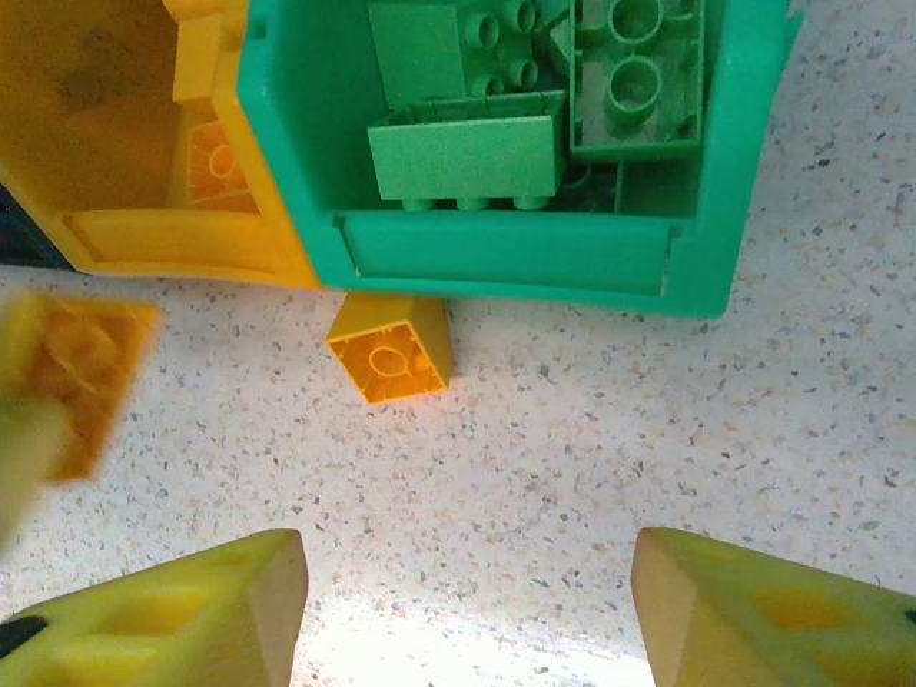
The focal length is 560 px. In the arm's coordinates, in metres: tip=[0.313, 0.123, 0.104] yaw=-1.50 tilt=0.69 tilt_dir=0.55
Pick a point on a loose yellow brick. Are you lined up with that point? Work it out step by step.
Loose yellow brick: at (390, 348)
Going straight down, the gripper lands at: (571, 494)
Offset right in the picture ≈ -0.052 m
Offset up in the picture ≈ 0.047 m
Picture right, in the arm's axes = (cos(yaw), sin(yaw)) = (cos(-1.50), sin(-1.50)) = (0.071, -0.997)
Picture up, in the arm's axes = (-sin(yaw), cos(yaw)) = (0.997, 0.071)
Move = offset right × picture right + offset up × picture up = -0.052 × (0.071, -0.997) + 0.047 × (0.997, 0.071) = (0.043, 0.055) m
Target = tip + move = (0.313, 0.123) + (0.043, 0.055) = (0.356, 0.178) m
Distance to move = √(0.043² + 0.055²) = 0.070 m
Lined up (within 0.02 m)? 0.070 ≥ 0.02, so no
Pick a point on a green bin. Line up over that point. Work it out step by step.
Green bin: at (501, 258)
Going straight down, the gripper lands at: (571, 494)
Offset right in the picture ≈ -0.008 m
Offset up in the picture ≈ 0.067 m
Picture right, in the arm's axes = (cos(yaw), sin(yaw)) = (cos(-1.50), sin(-1.50)) = (0.071, -0.997)
Picture up, in the arm's axes = (-sin(yaw), cos(yaw)) = (0.997, 0.071)
Move = offset right × picture right + offset up × picture up = -0.008 × (0.071, -0.997) + 0.067 × (0.997, 0.071) = (0.066, 0.013) m
Target = tip + move = (0.313, 0.123) + (0.066, 0.013) = (0.379, 0.136) m
Distance to move = √(0.066² + 0.013²) = 0.067 m
Lined up to begin with (within 0.02 m)? 0.067 ≥ 0.02, so no
